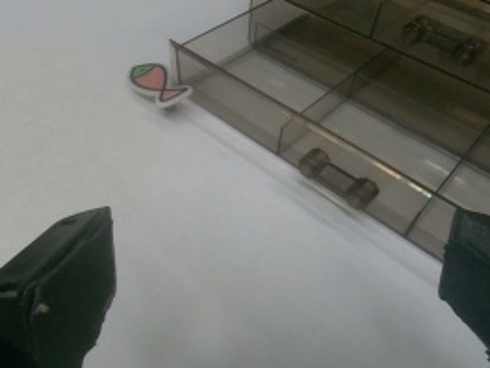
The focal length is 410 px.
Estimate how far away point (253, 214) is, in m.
0.18
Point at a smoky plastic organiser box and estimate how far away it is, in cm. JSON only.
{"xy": [440, 105], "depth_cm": 20.4}
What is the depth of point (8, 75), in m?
0.23
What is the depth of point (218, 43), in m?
0.24
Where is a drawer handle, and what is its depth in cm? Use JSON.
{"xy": [359, 190], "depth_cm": 16.9}
